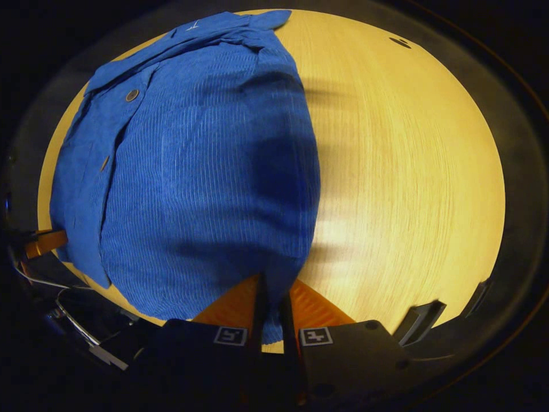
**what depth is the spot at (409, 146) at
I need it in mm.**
The spot at (409, 146) sits about 129 mm away.

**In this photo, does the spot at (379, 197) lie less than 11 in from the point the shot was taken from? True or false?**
True.

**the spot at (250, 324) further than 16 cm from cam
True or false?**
False.

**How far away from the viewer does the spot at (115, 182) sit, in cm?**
It's 13.4 cm away.

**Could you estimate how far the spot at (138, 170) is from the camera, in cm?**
I'd say 13.6 cm.

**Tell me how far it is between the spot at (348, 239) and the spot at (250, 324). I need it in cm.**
Approximately 9.8 cm.

